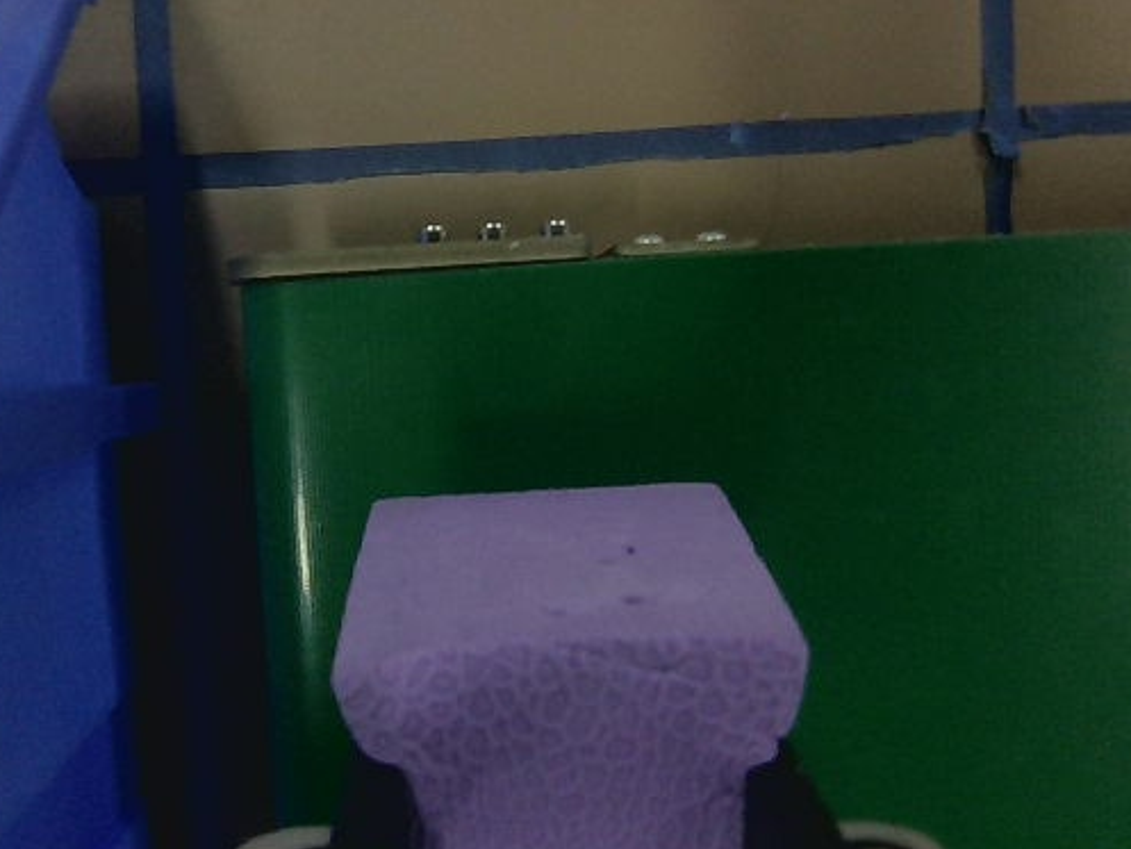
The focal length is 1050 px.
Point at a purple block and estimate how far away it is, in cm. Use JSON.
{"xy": [574, 663], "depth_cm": 13.3}
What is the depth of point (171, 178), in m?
0.293
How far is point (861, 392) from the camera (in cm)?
22.9
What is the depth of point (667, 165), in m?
0.296
